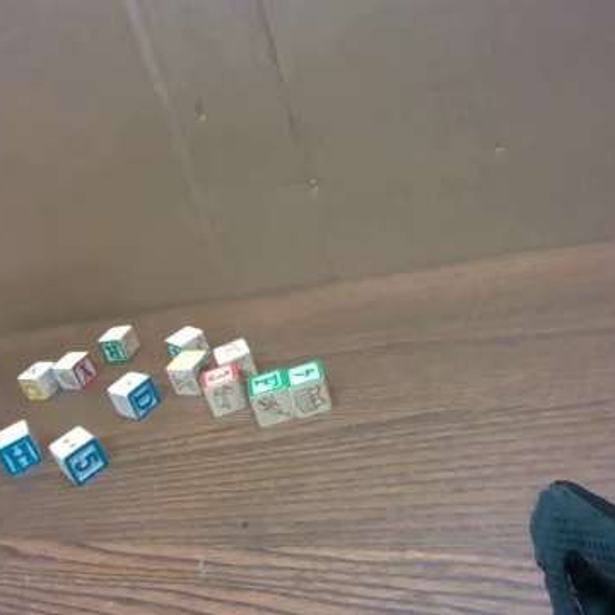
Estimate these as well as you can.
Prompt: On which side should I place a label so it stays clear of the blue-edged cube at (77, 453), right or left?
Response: right

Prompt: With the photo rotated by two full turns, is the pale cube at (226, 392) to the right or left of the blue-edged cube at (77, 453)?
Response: right

